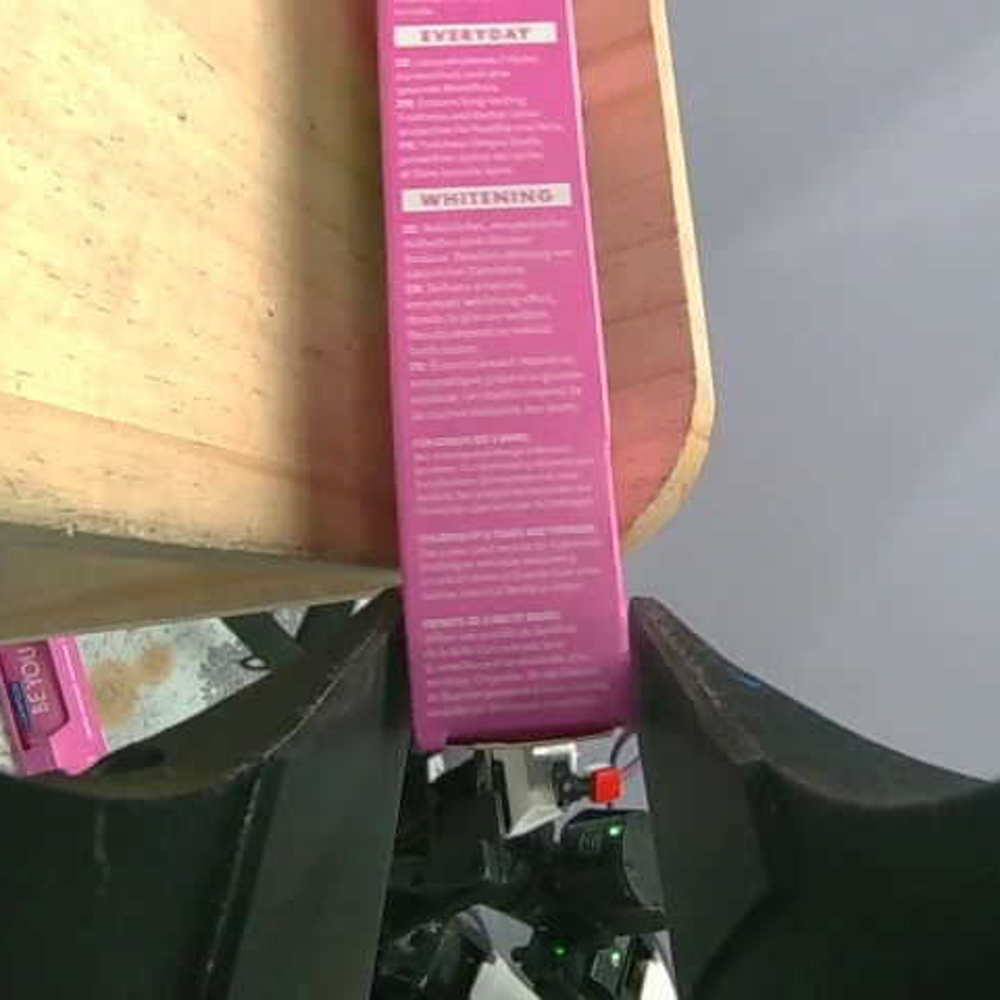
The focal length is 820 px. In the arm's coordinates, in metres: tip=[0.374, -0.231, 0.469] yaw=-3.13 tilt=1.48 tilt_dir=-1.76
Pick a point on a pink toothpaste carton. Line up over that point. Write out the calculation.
Pink toothpaste carton: at (503, 373)
Going straight down, the gripper lands at: (430, 620)
Gap right in the image ≈ -0.040 m (measured in the arm's xy plane; from this camera angle, the point appears right of the landing spot)
Gap up in the image ≈ 0.021 m
Image right, in the arm's axes = (cos(yaw), sin(yaw)) = (cos(-3.13), sin(-3.13)) = (-1.000, -0.012)
Image up, in the arm's axes = (-sin(yaw), cos(yaw)) = (0.012, -1.000)
Move = gap right × image right + gap up × image up = -0.040 × (-1.000, -0.012) + 0.021 × (0.012, -1.000) = (0.040, -0.021) m
Goal = tip + move = (0.374, -0.231) + (0.040, -0.021) = (0.414, -0.252) m
Distance to move = √(0.040² + (-0.021)²) = 0.045 m
Already lined up (within 0.02 m)? 0.045 ≥ 0.02, so no
